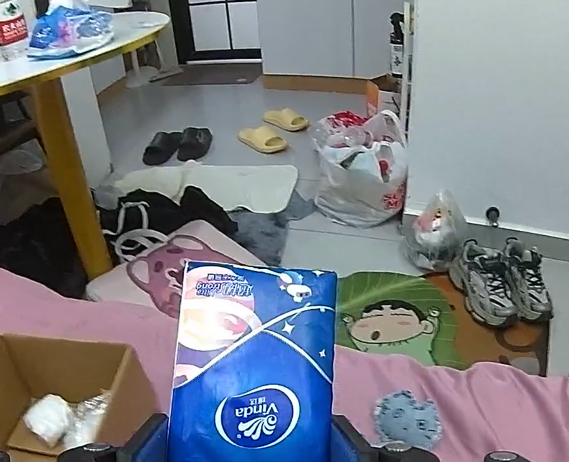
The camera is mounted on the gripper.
Depth of pixel (306,355) from the viewer (cm)?
13.4

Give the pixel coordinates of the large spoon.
Not in this picture

Report the point-to-point distance between pixel (162,384) and pixel (6,295). In cm, please.
30.0

Can you see a blue Vinda tissue pack? (yes/no)
Yes

Point to a yellow-legged table.
(65,159)

